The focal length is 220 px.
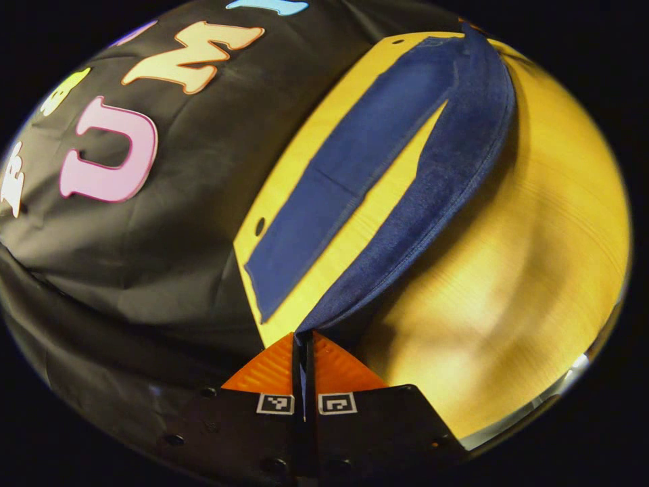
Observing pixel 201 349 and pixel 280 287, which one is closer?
pixel 280 287

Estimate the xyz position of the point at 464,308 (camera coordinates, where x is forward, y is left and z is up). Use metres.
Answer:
(0.173, -0.140, -0.071)

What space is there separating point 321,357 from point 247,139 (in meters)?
0.645

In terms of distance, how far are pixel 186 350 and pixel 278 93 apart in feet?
3.314

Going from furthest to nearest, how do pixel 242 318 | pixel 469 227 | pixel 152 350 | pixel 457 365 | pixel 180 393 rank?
pixel 242 318, pixel 152 350, pixel 180 393, pixel 469 227, pixel 457 365

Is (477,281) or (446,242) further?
(446,242)

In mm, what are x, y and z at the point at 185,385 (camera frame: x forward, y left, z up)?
(396, 391, -472)

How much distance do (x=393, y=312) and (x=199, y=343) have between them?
757 mm

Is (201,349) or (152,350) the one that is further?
(201,349)

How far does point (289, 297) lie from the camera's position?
0.392m

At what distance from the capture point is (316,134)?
1.763ft

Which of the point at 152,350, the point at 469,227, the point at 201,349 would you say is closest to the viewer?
the point at 469,227

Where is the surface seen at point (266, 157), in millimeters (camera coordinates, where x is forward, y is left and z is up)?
(613, 176, 309)

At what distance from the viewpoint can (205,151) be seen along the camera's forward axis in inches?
19.45

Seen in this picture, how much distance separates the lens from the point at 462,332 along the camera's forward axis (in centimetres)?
16.5

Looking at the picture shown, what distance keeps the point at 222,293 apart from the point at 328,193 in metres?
0.646

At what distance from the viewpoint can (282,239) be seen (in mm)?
470

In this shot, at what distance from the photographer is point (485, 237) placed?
0.176 meters

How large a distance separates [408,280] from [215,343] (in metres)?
0.790

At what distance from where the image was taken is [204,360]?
0.561 m

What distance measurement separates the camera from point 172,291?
0.637m

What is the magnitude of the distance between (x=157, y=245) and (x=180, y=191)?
0.221 meters

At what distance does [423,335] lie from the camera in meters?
0.193
